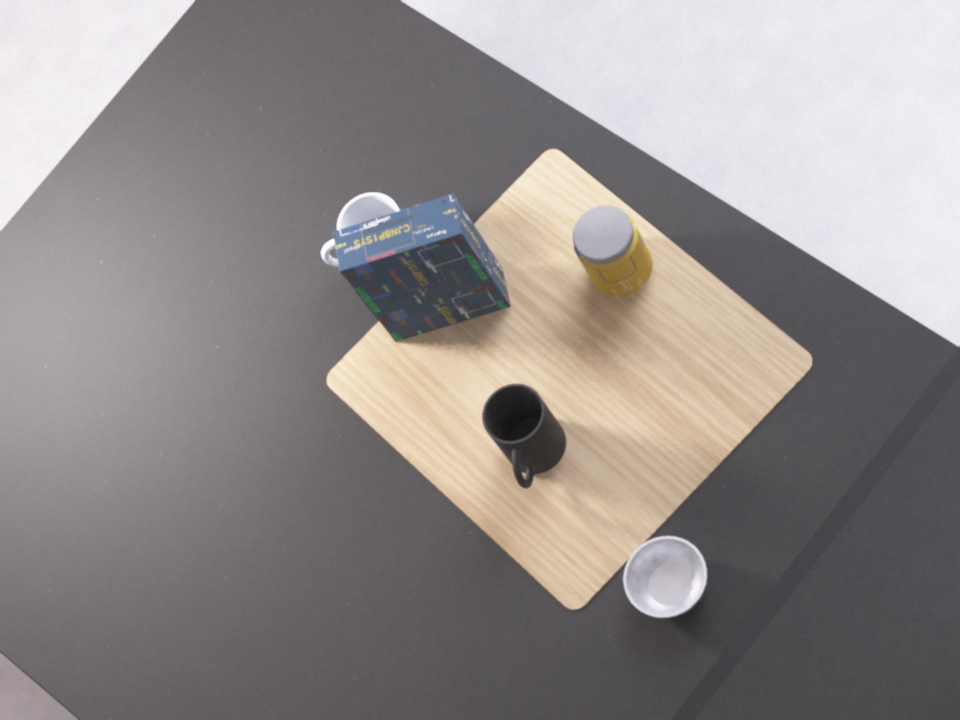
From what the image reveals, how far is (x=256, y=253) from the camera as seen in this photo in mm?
3492

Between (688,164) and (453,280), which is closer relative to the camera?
(453,280)

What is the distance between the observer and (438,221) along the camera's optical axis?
317.0cm

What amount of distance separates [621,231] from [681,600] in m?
0.46

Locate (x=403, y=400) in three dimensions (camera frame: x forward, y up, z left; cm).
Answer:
(334.3, -5.2, 9.8)

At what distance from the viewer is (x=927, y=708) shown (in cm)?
323.3

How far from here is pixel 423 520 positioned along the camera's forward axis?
3272 mm

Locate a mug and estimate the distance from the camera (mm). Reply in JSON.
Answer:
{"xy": [524, 431], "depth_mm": 3274}

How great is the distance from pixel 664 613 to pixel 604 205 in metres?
0.51

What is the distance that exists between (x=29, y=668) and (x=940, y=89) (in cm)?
166.1

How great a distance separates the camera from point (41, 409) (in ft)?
11.46

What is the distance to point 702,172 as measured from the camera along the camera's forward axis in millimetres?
4078

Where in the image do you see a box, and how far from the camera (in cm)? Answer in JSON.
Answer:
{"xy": [422, 268], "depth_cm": 321.4}

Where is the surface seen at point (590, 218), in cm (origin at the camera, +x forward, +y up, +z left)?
(324.1, 17.6, -13.7)

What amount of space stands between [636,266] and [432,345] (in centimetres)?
29.3

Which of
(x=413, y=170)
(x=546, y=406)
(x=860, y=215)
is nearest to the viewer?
(x=546, y=406)

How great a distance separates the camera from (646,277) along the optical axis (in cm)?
329.7

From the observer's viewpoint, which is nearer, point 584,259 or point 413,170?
point 584,259

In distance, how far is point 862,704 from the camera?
3011 millimetres
